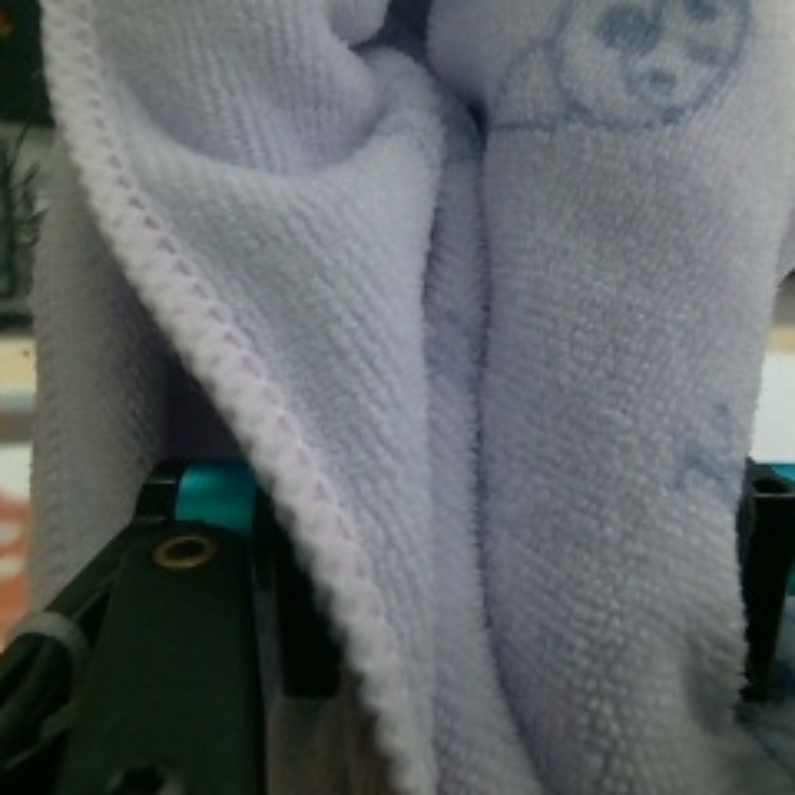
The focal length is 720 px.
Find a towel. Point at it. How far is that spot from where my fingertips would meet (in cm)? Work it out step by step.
Where the fingertips would meet: pixel (492, 444), depth ≈ 11.4 cm
Towel: pixel (432, 223), depth ≈ 8.3 cm
Forward = object depth − fingertip depth = 8.3 − 11.4 = -3.1 cm
Right of the fingertips ≈ -0.9 cm
Down from the fingertips ≈ -2.7 cm
Total distance = √(forward² + right² + down²) = √((-3.1)² + (-0.9)² + (-2.7)²) = 4.2 cm
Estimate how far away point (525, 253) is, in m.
0.078
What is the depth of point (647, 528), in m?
0.071
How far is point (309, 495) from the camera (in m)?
0.067
